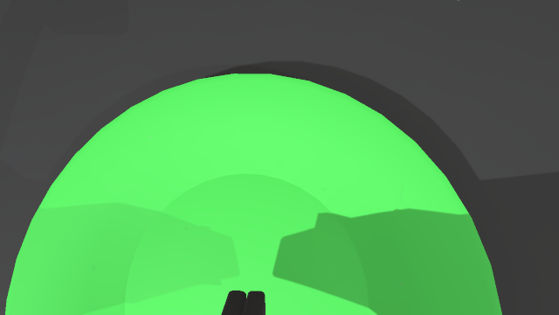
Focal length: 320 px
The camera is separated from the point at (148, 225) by 16cm.
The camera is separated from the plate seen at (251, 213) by 15cm.
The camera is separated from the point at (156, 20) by 19cm.
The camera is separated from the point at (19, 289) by 14cm.
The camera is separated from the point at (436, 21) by 16cm.
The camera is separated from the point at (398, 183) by 13cm.
